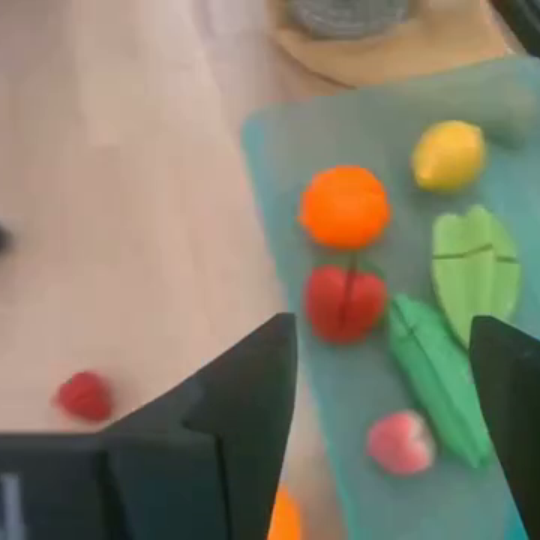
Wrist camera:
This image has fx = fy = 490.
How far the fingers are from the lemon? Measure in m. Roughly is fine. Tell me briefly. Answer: Right now, the lemon is 0.21 meters from the gripper tips.
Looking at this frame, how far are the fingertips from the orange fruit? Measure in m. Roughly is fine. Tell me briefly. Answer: From the fingertips, the distance to the orange fruit comes to 0.17 meters.
